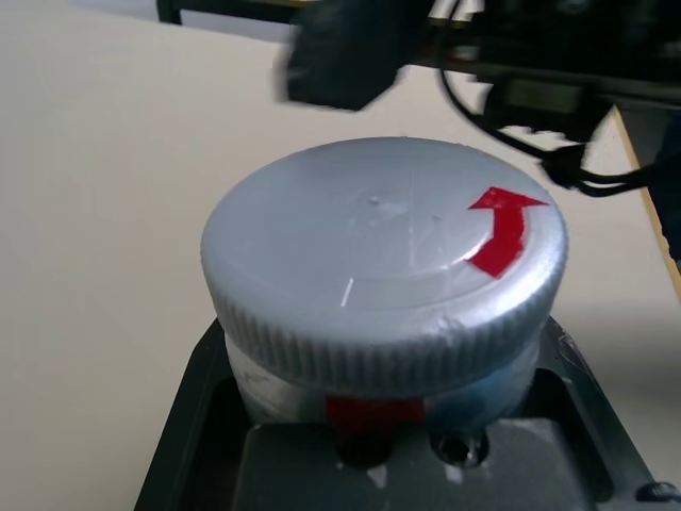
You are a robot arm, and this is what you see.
lens-to-spot at pixel (322, 441) distance:
6.1 centimetres
lens-to-spot at pixel (299, 251) distance:
6.6 centimetres
lens-to-spot at pixel (366, 185) distance:
7.9 centimetres
lens-to-spot at pixel (459, 235) distance:
6.6 centimetres
